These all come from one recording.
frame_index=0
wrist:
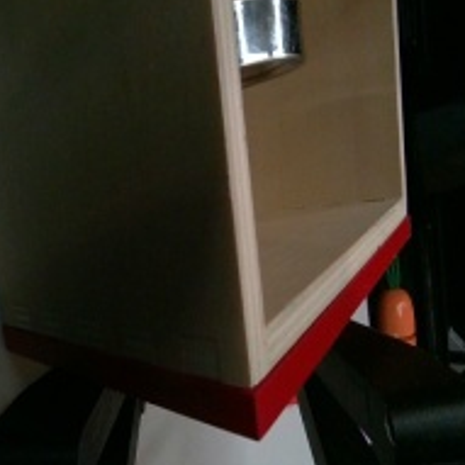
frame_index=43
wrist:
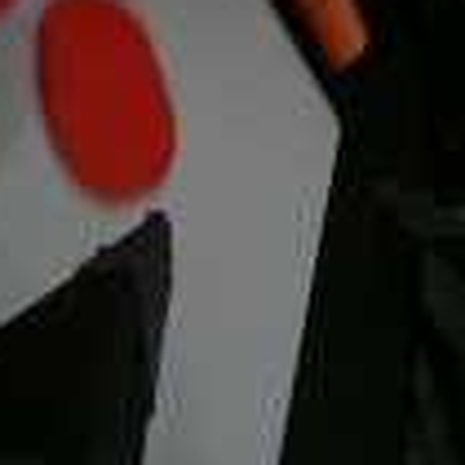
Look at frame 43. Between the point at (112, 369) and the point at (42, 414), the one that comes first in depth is the point at (42, 414).
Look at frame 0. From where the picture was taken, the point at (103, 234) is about 0.073 m away.
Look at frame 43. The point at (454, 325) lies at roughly 0.106 m from the camera.
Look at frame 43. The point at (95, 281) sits 0.112 m from the camera.
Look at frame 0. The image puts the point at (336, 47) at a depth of 0.128 m.
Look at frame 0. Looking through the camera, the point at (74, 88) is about 0.070 m away.
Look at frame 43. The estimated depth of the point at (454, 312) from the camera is 0.105 m.
